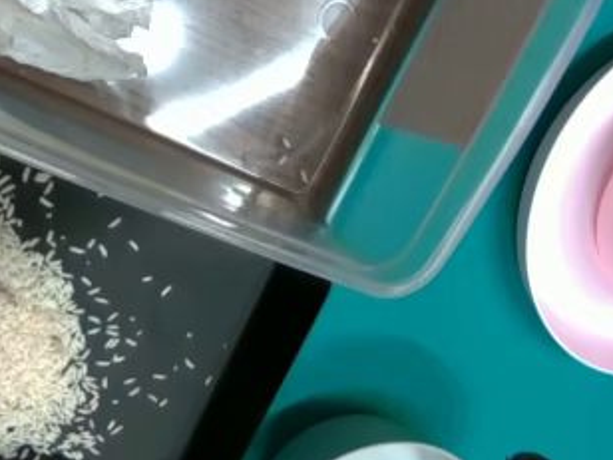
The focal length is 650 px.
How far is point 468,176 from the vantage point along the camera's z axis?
0.755 feet

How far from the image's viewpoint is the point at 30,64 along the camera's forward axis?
226mm

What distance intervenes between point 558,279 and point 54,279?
0.821 feet

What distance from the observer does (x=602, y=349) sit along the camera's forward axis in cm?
37.4

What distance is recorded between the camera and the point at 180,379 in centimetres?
31.4

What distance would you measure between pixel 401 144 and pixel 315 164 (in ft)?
0.165

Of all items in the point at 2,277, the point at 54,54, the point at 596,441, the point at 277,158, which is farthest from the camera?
the point at 596,441

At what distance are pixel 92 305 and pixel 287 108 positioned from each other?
4.98 inches

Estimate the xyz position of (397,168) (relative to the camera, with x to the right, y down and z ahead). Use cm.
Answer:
(3.4, -2.4, 26.5)

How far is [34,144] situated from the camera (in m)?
0.170

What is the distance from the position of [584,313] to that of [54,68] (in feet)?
0.959

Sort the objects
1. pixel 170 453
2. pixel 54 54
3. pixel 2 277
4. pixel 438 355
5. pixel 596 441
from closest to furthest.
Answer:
pixel 54 54, pixel 2 277, pixel 170 453, pixel 438 355, pixel 596 441

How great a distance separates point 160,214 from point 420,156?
10.8 cm

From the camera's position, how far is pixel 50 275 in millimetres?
276

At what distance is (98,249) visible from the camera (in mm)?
282

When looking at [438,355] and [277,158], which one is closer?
[277,158]

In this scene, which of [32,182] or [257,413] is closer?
[32,182]

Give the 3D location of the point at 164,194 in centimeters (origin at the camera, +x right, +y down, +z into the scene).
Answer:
(-4.4, -1.1, 19.4)

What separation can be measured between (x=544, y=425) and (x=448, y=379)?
7.6 centimetres

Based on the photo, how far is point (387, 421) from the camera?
35.5 cm

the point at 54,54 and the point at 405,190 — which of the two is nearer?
the point at 54,54

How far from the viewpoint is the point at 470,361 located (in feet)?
1.212

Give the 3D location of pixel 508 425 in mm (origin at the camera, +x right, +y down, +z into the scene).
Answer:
(113, 112, 392)
